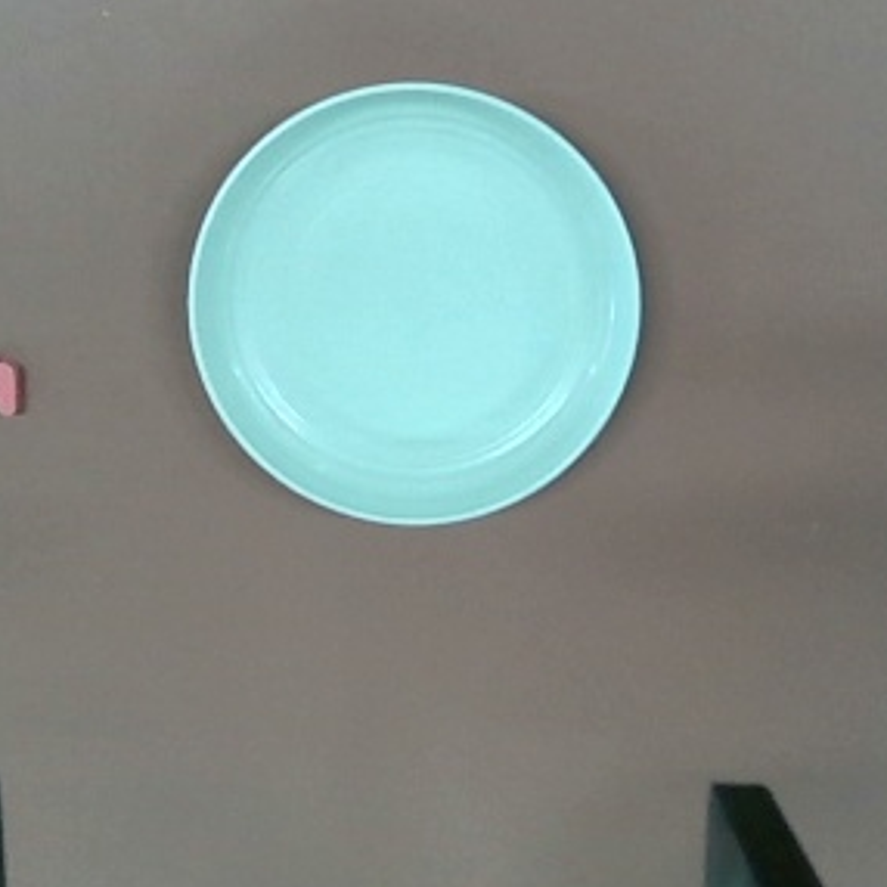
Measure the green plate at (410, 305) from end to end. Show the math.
Actual size ≈ 19.9 cm
Opposite edges: (187, 305), (640, 305)
Size in pixels = 640 - 187 = 453 px
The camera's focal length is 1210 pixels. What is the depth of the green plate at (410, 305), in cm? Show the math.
Distance = focal length * actual size / size in pixels = 1210 * 19.9 / 453 = 53.2 cm
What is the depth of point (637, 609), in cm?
59.2
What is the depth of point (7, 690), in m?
0.61
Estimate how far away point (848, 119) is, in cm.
53.2
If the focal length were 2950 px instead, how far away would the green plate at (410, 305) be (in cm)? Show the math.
Distance = focal length * actual size / size in pixels = 2950 * 19.9 / 453 = 129.6 cm
